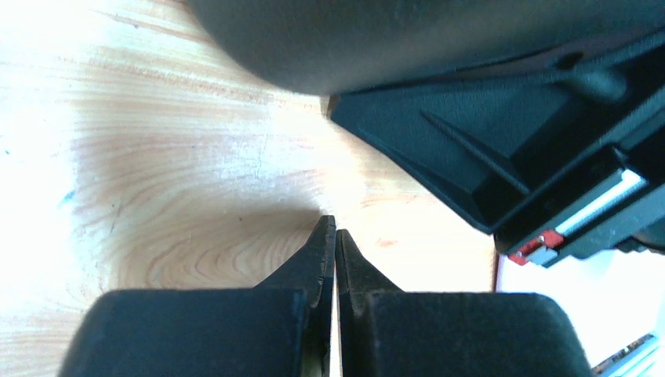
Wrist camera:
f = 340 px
Measured in 3D, the distance from the point at x=295, y=180 to the point at x=118, y=222 is 2.5 inches.
In the depth comparison of the point at x=8, y=158 and the point at x=295, y=180, the closer one is the point at x=8, y=158.
The real-world distance between the point at x=360, y=228 and the point at x=95, y=51 is approximately 4.7 inches.
Measured from the camera, the point at x=95, y=51 is 3.8 inches away.
The depth of the point at x=556, y=253 is 4.6 inches.
The point at x=360, y=228 is at a depth of 6.5 inches.
Seen from the camera, the point at x=118, y=222 lies at a depth of 4.2 inches.
The 3D distance between the point at x=157, y=273 and the point at x=8, y=158 comes to 2.1 inches.
